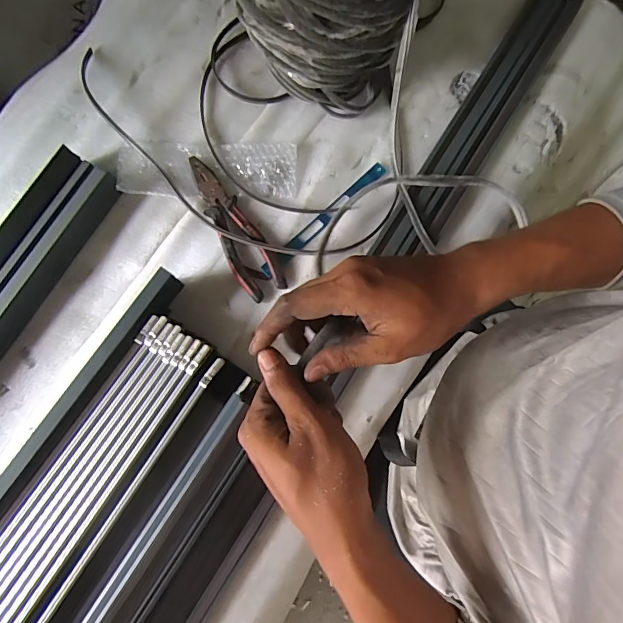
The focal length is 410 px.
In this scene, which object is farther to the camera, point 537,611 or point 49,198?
point 49,198

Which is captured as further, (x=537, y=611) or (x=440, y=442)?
(x=440, y=442)

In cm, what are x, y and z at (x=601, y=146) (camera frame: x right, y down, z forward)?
(45.1, -25.5, 63.4)

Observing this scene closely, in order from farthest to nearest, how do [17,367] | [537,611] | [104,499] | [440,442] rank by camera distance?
[17,367] → [104,499] → [440,442] → [537,611]

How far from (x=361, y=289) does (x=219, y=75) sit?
0.445m

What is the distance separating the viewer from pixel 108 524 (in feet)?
1.378

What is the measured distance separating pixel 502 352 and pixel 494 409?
0.071 metres

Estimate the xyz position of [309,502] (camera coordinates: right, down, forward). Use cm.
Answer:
(-0.1, 12.5, 26.6)

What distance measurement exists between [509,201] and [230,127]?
0.383 meters

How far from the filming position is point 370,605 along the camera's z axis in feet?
0.832

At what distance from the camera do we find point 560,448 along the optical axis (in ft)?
0.859

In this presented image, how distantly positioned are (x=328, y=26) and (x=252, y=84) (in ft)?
0.588

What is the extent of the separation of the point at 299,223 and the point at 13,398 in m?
0.409

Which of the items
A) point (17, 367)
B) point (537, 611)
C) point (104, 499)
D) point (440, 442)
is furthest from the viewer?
point (17, 367)

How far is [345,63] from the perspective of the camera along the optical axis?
461mm

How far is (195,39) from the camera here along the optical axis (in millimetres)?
576

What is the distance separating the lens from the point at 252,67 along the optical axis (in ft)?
1.859

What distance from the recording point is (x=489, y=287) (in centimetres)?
29.5

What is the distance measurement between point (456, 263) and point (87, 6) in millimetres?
1858

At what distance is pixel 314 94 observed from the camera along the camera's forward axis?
20.52 inches

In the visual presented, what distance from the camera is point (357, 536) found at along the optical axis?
26.1 centimetres

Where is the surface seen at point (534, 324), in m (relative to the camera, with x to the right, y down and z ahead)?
(0.209, 0.013, 0.384)

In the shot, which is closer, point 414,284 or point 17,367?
point 414,284
